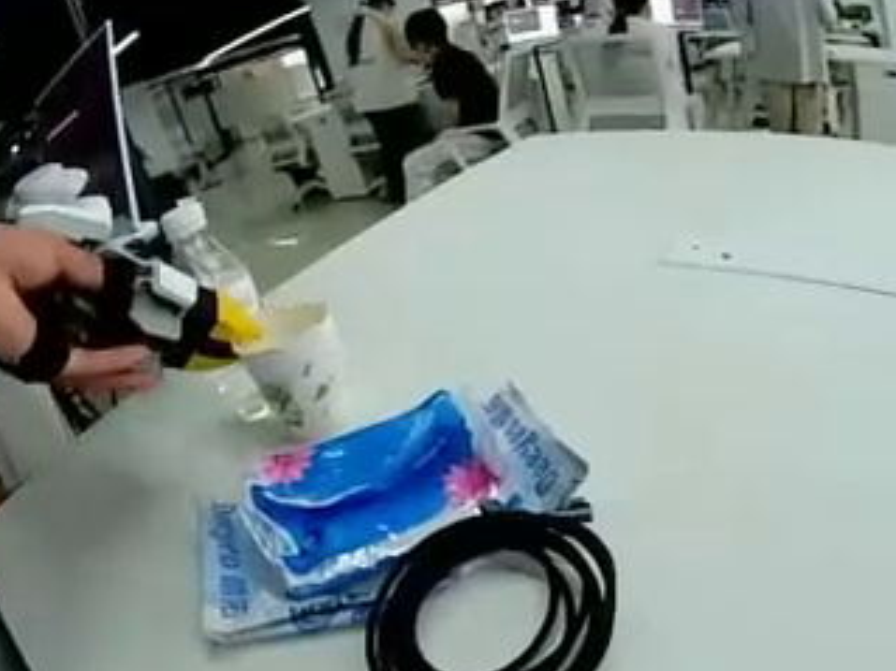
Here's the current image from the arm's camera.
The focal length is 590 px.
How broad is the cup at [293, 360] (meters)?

0.063 m.

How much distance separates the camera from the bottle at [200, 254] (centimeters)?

40.3 cm.

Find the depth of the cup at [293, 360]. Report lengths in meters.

0.381 m.

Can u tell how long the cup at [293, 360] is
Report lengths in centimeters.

9.0 cm.

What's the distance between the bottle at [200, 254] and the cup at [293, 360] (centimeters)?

11.3 cm.

